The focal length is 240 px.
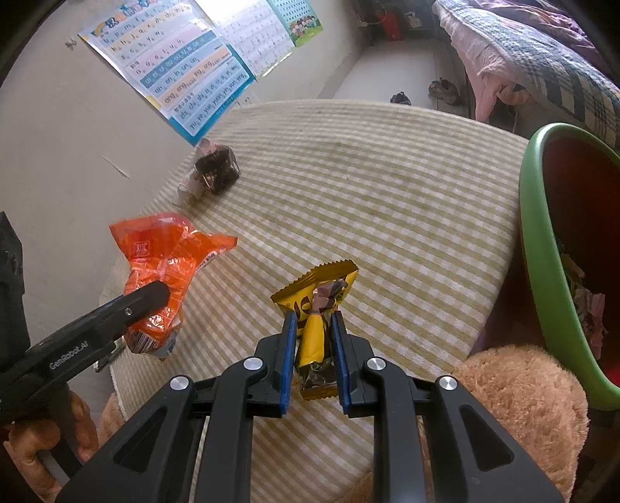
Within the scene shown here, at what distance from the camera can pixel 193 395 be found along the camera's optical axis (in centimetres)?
6.2

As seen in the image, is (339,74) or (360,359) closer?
(360,359)

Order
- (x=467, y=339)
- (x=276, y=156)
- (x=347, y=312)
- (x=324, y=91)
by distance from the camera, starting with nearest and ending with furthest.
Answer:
1. (x=467, y=339)
2. (x=347, y=312)
3. (x=276, y=156)
4. (x=324, y=91)

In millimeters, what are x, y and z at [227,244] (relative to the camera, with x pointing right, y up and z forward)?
(-67, 13, 184)

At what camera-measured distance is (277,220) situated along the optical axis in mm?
218

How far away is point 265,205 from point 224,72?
72.9cm

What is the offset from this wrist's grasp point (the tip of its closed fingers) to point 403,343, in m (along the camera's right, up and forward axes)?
(0.055, -0.013, 0.002)

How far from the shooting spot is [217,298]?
21.1 centimetres

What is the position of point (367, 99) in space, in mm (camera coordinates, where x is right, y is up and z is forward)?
(290, 828, 992)

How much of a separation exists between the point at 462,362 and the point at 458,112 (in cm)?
106.3

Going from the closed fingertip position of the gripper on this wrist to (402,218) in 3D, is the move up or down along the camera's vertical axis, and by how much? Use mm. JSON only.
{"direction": "up", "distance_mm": 68}

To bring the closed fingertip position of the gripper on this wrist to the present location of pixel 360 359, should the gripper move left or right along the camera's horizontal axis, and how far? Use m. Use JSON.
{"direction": "right", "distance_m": 0.018}

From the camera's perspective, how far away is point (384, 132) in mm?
210

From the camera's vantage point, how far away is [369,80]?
3.549 ft

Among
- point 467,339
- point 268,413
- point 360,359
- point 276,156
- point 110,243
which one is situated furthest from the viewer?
point 110,243

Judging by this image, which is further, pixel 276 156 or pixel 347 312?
pixel 276 156

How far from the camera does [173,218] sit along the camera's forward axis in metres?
0.169

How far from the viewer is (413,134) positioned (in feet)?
0.636

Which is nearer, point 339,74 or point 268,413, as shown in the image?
point 268,413

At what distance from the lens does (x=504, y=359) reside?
3.39 inches

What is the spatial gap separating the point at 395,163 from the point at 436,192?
49mm

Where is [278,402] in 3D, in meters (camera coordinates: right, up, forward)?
(-0.010, -0.043, 0.063)

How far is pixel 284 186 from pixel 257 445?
23.6cm

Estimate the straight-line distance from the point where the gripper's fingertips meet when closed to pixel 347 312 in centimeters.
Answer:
3.4

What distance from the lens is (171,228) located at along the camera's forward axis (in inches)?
6.49

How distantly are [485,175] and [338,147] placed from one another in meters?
0.146

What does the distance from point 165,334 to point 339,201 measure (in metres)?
0.172
